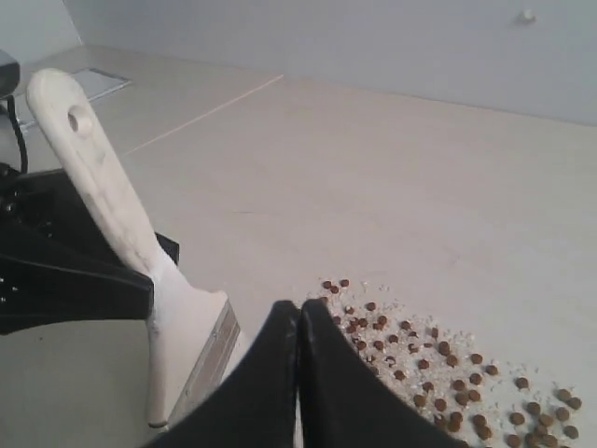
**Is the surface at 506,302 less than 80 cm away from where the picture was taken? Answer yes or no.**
Yes.

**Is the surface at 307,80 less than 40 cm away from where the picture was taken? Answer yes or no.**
No.

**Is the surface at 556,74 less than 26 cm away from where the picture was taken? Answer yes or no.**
No.

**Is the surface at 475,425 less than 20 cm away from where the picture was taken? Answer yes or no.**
No.

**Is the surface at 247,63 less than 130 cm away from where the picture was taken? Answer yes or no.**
Yes.

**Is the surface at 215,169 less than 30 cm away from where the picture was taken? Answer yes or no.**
No.

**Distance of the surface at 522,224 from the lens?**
Looks like 44.6 cm.

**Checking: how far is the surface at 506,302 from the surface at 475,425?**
~11.2 cm

